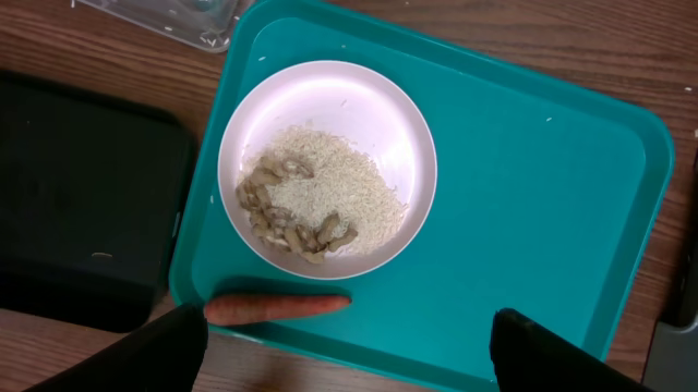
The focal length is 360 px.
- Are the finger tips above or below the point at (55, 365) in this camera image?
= above
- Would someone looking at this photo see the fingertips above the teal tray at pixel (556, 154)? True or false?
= false
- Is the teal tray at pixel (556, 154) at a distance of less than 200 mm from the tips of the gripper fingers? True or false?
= false
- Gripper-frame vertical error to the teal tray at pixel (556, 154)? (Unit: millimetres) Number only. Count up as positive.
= -36
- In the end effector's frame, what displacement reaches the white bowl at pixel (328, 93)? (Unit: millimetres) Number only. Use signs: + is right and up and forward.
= (-18, 18, 246)
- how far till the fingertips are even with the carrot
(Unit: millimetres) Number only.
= 156
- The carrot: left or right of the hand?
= left
